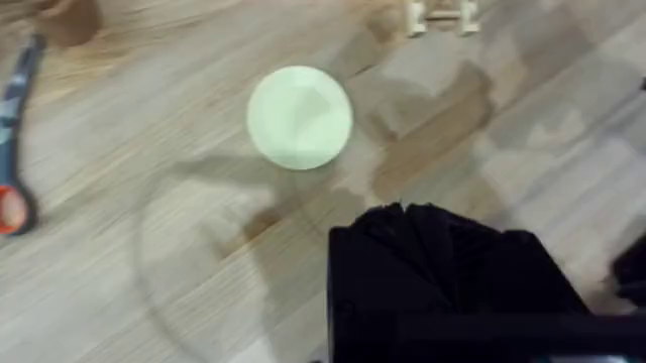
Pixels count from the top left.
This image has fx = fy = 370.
In camera coordinates, the cream plate seen at [300, 117] has a depth of 0.408 meters.
From where the picture was taken, point [209, 33] is about 0.400 meters away.
The distance between the lens and point [254, 40] is 0.408 meters.
The z-distance from the camera to point [119, 201] is 0.375 meters.
Point [169, 108] sits 0.389 meters from the camera.
